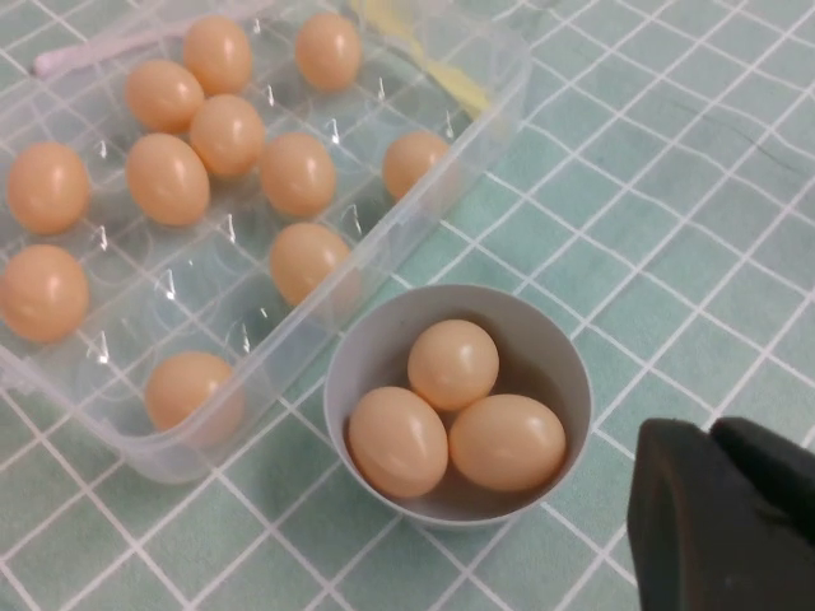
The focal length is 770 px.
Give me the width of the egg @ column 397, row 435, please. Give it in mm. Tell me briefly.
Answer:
From the image, the width of the egg @ column 397, row 435 is estimated at 43 mm.
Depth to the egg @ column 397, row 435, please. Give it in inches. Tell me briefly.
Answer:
Seen from the camera, the egg @ column 397, row 435 lies at a depth of 13.1 in.
